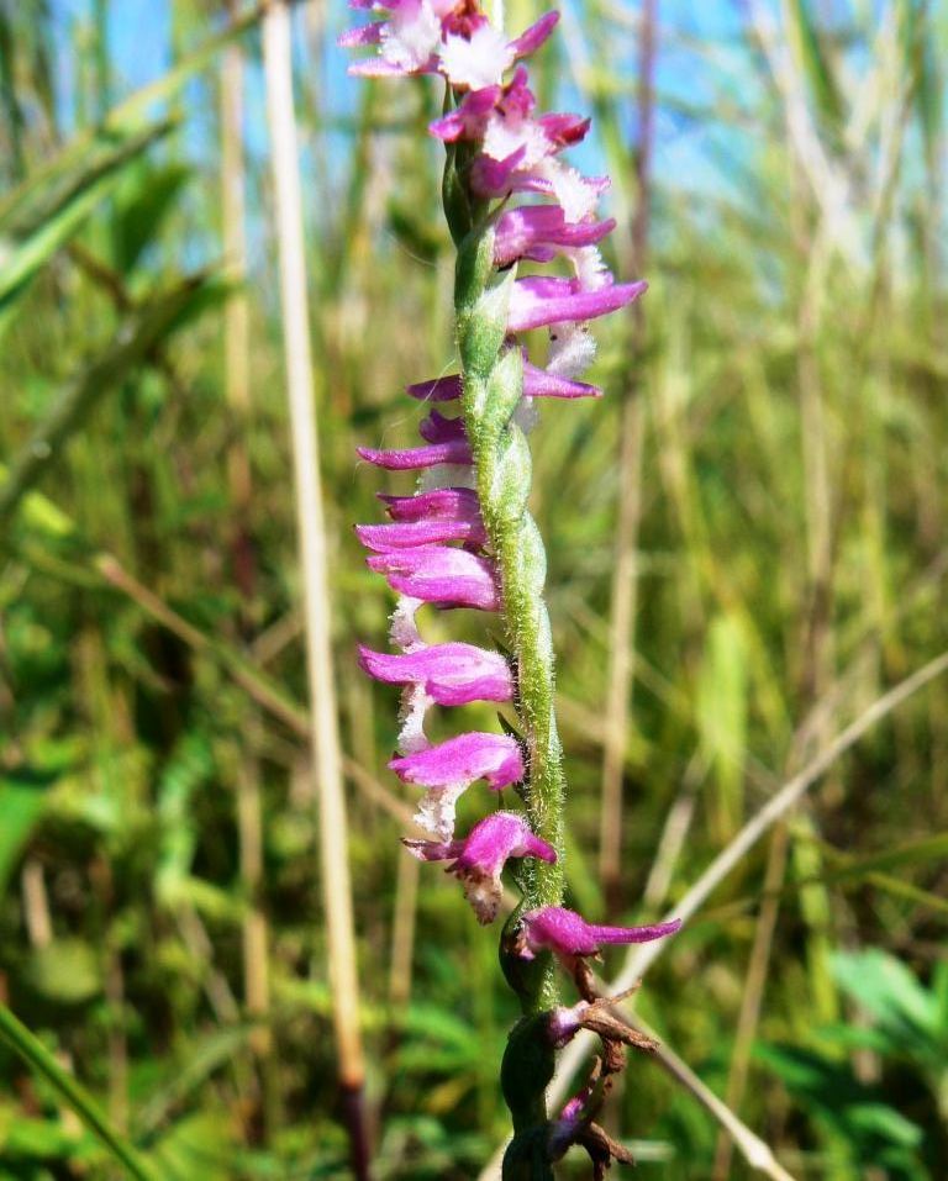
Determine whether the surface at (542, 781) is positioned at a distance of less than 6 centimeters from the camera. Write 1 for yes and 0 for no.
0
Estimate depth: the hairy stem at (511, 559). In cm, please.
8.0
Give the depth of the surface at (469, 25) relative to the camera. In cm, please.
7.9
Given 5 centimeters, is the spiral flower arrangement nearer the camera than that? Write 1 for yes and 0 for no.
0
